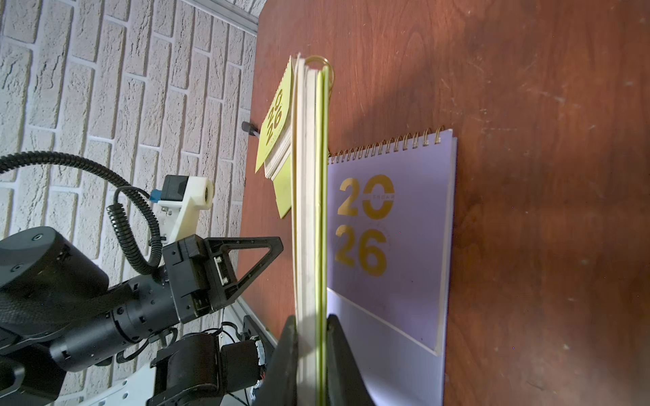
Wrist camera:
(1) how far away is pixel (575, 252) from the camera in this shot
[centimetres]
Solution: 10.6 centimetres
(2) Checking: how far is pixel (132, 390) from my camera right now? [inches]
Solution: 12.2 inches
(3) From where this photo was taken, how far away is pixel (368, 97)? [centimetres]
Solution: 23.4 centimetres
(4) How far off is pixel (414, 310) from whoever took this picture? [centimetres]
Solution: 16.0 centimetres
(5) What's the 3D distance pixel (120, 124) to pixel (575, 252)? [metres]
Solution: 0.753 metres
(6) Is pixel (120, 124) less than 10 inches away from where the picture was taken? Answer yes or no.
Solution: no
